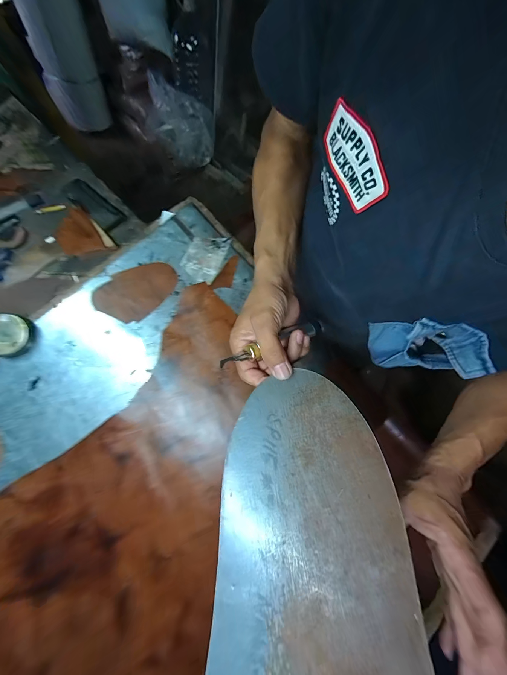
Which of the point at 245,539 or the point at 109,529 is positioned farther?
the point at 109,529

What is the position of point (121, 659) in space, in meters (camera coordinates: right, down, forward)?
(-0.192, 0.472, 0.369)

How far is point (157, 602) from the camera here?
0.387m

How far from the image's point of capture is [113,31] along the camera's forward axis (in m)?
1.173

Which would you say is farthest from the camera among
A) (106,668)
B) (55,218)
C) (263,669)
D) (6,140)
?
(6,140)

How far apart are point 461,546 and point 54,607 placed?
0.553 meters

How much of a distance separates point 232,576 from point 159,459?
0.889 ft

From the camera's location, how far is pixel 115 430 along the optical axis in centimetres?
43.9

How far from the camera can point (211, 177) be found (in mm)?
1537

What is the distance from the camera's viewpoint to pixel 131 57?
4.141 feet

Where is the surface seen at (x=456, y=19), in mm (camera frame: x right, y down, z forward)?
(105, -164, 130)

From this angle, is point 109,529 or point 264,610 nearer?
point 264,610

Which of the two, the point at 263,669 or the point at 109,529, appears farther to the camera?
the point at 109,529

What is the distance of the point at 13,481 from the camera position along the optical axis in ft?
1.343

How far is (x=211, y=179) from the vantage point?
1.547 metres

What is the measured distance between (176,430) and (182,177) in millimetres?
1557

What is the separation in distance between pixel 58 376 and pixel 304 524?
475 mm

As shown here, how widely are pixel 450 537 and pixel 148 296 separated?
526mm

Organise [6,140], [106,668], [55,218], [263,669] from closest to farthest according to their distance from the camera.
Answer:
[263,669]
[106,668]
[55,218]
[6,140]

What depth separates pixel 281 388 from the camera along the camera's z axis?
25.3cm

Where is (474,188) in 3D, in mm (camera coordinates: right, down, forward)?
(132, -89, 150)

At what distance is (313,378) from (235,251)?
35.2 centimetres

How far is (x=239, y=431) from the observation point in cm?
24.1
